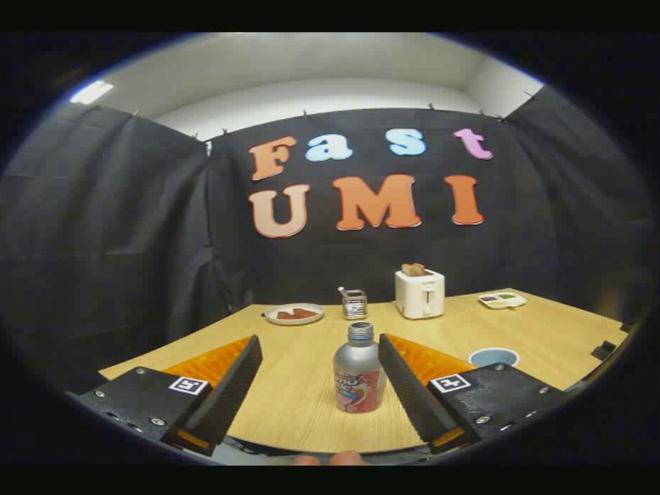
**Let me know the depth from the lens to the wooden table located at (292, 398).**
Approx. 28.1 centimetres

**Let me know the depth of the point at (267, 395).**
Approx. 28.5 centimetres

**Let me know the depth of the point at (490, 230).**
Approx. 79.4 centimetres

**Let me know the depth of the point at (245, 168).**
Approx. 95.4 centimetres

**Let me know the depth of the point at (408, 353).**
Approx. 10.8 centimetres

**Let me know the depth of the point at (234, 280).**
Approx. 92.1 centimetres

